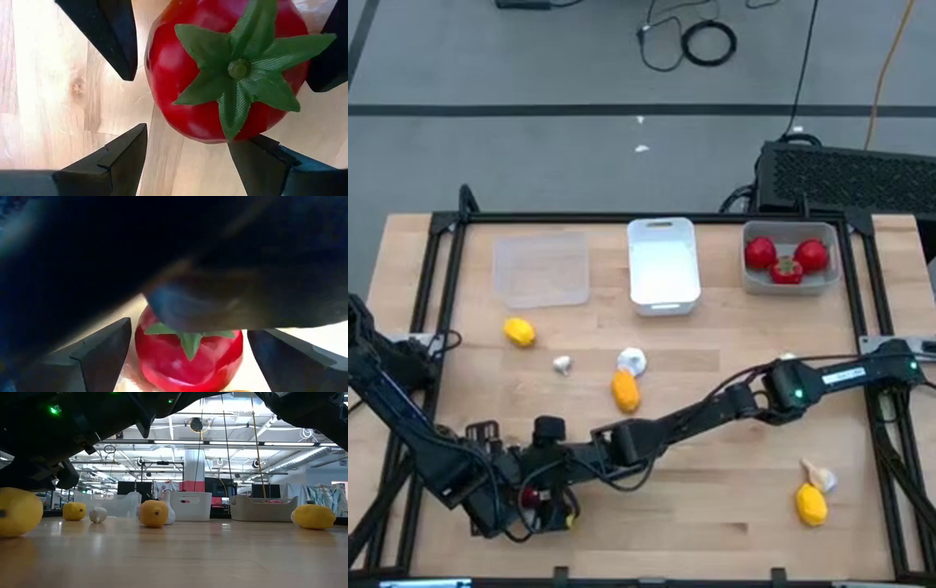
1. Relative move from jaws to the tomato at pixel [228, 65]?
Right by 8 millimeters; up by 46 millimeters; back by 35 millimeters
